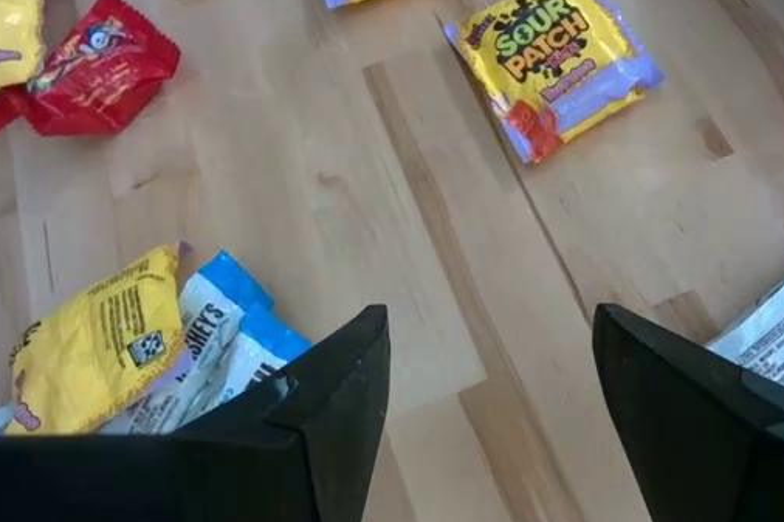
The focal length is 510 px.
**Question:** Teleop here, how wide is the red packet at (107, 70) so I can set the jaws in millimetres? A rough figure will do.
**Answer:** 50

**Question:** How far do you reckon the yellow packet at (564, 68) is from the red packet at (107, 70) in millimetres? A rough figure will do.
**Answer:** 214

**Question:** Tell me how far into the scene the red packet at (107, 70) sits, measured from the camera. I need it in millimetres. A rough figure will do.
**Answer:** 238

